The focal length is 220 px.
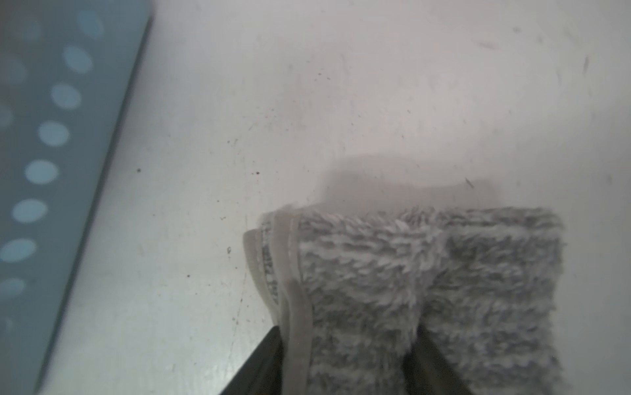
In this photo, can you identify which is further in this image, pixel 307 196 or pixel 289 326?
pixel 307 196

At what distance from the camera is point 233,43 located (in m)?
0.117

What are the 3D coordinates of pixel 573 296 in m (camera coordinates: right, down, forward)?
(0.107, 0.037, 0.095)

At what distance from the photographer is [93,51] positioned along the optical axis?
3.69 inches

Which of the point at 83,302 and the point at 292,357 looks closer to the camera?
the point at 292,357

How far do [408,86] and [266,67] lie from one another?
73mm

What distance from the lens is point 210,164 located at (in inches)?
4.40

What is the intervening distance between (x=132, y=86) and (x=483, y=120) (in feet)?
0.590

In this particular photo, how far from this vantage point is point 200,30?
4.66 inches

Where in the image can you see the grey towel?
(426, 256)

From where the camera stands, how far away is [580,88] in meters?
0.103

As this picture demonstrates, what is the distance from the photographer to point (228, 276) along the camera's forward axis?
107 mm

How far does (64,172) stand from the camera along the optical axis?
0.306ft

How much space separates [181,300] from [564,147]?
19.2 cm

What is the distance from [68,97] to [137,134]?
2.8 cm

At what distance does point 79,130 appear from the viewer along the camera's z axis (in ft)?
0.313

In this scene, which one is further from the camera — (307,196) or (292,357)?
(307,196)

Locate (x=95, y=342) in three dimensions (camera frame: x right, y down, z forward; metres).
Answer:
(-0.113, 0.063, 0.108)
